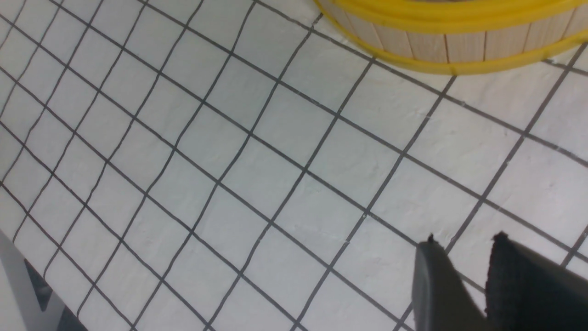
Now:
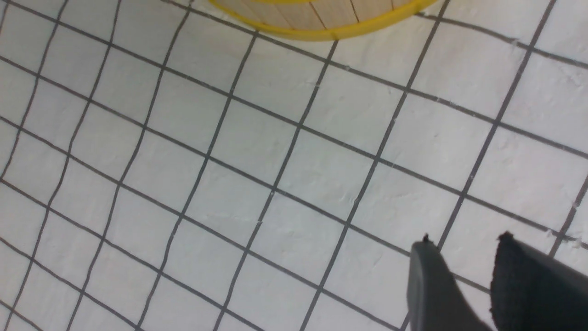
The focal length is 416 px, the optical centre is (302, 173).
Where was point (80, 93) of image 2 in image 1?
[195, 94]
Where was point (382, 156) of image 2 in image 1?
[488, 197]
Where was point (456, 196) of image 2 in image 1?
[565, 252]
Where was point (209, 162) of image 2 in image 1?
[306, 175]
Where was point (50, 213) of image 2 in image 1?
[147, 199]
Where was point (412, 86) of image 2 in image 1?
[531, 131]
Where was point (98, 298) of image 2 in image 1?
[175, 288]
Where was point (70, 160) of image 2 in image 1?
[176, 153]
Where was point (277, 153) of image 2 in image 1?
[376, 177]
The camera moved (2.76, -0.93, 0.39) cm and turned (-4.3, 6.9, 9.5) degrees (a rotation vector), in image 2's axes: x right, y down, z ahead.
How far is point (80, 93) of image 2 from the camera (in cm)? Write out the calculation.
Same point in image 1: (195, 94)
Lens distortion: small
Without the rotation = (195, 94) rotated by (4.3, -6.9, -9.5) degrees = (122, 81)
Parallax in x = 122 - 80 = 42 px
Pixels from centre = 122 - 302 = -180 px
Depth = (focal length * move right - pixels from centre * move ahead) / parallax = (416 * 2.76 - (-180) * 0.39) / 42 = (1148.16 - (-70.2)) / 42 = 1218.36 / 42 = 29.0 cm
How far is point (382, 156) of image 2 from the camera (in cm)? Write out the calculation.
Same point in image 1: (488, 197)
Lens distortion: small
Without the rotation = (488, 197) rotated by (4.3, -6.9, -9.5) degrees = (430, 140)
Parallax in x = 430 - 382 = 48 px
Pixels from centre = 430 - 302 = 128 px
Depth = (focal length * move right - pixels from centre * move ahead) / parallax = (416 * 2.76 - 128 * 0.39) / 48 = (1148.16 - 49.92) / 48 = 1098.24 / 48 = 22.9 cm
